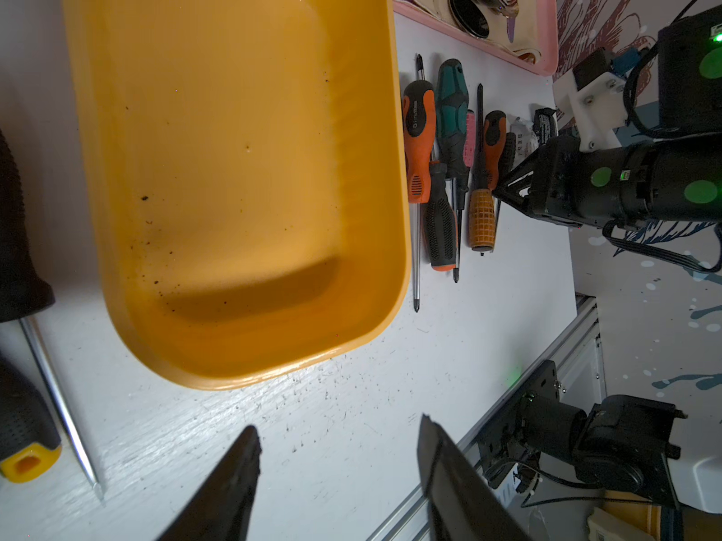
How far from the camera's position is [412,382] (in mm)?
304

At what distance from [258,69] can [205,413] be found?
0.698ft

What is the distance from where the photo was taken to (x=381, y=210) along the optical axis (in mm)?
209

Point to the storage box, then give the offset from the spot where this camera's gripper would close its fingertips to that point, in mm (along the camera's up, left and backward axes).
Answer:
(238, 165), offset (113, 73, -95)

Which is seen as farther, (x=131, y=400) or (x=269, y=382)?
(x=269, y=382)

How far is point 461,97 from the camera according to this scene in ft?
0.97

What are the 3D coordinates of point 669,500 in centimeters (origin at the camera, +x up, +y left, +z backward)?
(-19.1, -27.2, -29.2)

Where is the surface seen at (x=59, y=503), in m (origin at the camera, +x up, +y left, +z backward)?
(-0.110, 0.152, -0.143)

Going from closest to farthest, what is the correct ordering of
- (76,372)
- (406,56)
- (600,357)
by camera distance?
(76,372) < (406,56) < (600,357)

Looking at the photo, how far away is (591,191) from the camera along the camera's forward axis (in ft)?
0.85

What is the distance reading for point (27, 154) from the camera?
0.433 feet

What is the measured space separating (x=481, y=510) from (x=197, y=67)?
9.08 inches

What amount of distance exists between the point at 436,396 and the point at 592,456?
0.17m

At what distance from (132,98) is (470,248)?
0.33 meters

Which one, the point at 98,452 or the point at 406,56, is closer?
the point at 98,452

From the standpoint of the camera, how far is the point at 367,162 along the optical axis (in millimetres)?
211

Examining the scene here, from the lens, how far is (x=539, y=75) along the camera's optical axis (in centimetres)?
45.6

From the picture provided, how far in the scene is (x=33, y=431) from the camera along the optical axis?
12.3 centimetres
